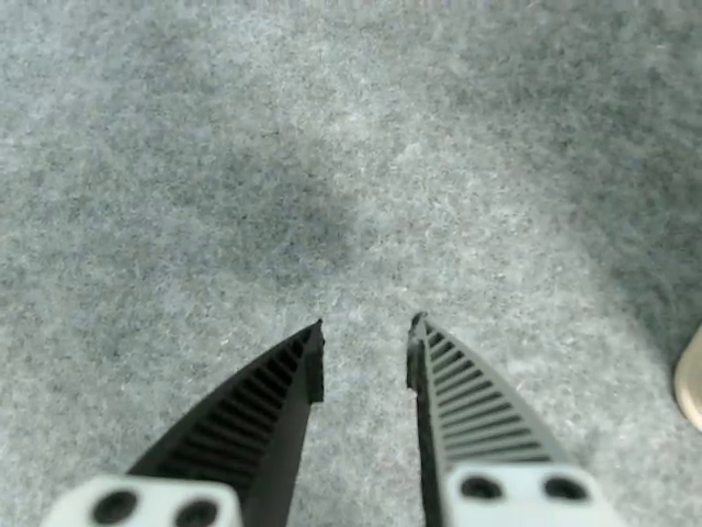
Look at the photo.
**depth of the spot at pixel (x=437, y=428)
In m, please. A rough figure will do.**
0.08 m.

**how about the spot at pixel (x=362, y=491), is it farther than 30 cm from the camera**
No.

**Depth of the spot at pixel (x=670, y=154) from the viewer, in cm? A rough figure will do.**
16 cm.

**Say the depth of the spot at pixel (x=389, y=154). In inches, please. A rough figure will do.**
7 in.

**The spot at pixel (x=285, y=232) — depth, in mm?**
170 mm.

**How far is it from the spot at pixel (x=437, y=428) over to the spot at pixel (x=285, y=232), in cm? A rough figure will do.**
10 cm.

